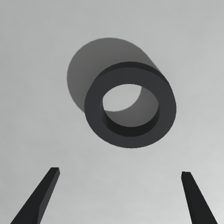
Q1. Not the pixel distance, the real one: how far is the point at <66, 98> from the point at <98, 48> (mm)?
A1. My estimate is 83 mm.

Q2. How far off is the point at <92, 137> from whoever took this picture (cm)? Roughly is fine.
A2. About 31 cm from the camera.

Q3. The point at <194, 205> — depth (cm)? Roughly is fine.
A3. Roughly 13 cm.

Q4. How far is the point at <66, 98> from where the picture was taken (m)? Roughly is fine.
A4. Roughly 0.28 m.

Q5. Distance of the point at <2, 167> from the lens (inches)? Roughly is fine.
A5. Roughly 14 in.

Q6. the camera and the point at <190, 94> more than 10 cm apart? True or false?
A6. True.

